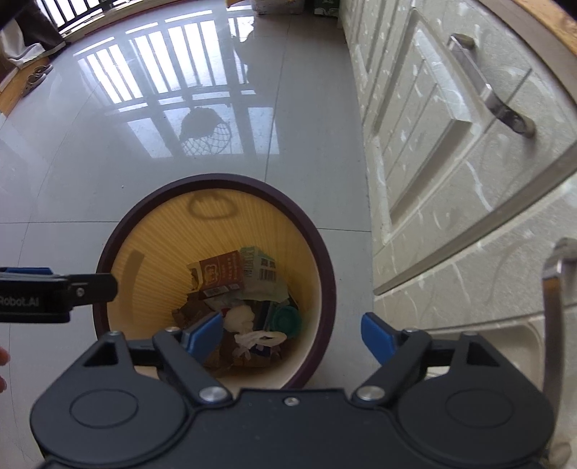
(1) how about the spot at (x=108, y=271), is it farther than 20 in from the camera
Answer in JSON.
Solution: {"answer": false}
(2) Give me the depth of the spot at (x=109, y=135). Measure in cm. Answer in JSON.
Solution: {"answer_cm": 62.7}
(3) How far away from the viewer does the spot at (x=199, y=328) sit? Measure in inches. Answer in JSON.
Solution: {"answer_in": 4.3}
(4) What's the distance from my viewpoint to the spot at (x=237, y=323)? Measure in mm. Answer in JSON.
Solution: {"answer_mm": 375}
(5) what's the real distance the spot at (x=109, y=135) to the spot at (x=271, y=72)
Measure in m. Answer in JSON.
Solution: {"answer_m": 0.539}
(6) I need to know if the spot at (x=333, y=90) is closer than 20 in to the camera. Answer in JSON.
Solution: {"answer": false}
